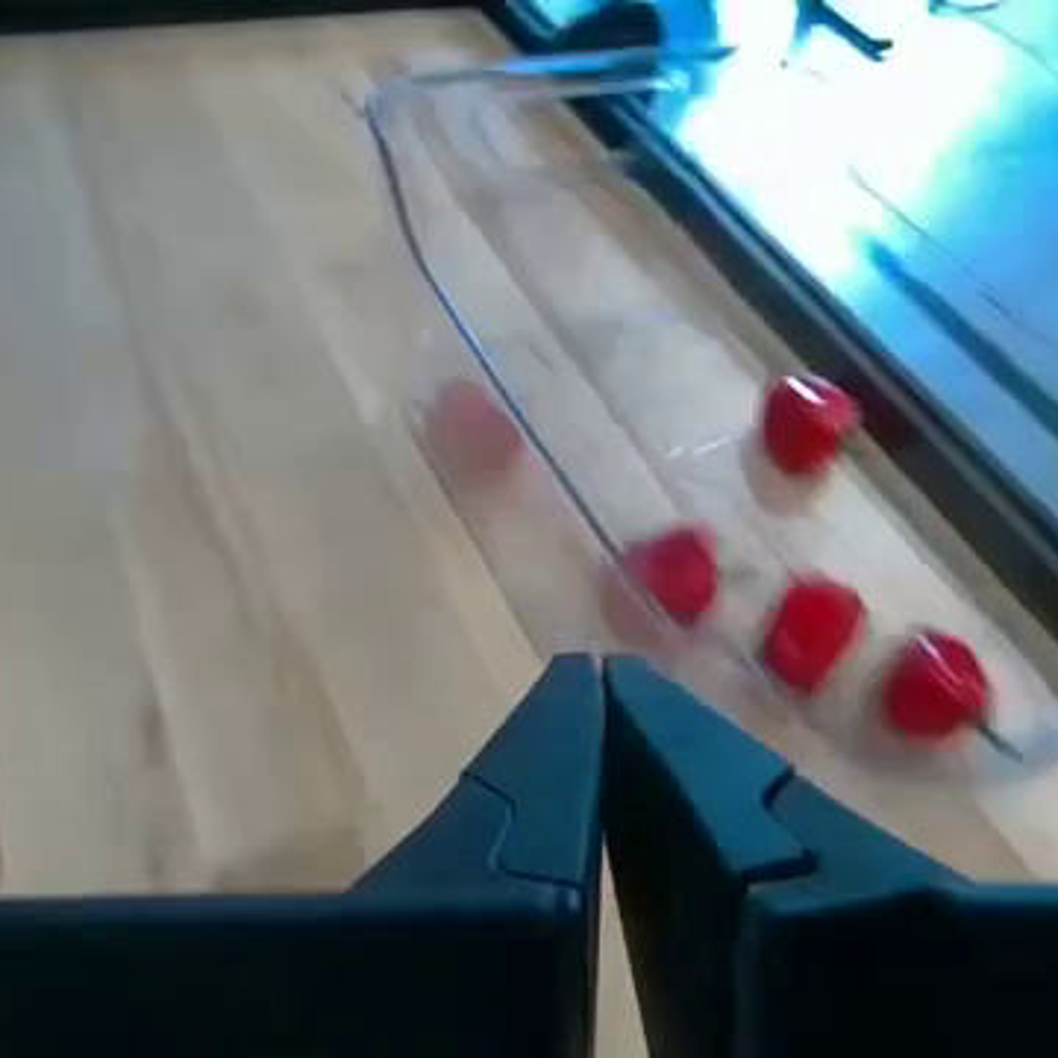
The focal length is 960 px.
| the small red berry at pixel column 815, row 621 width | 0.9 inches |
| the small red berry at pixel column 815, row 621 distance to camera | 11.3 inches |
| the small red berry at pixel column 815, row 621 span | 1.4 inches |
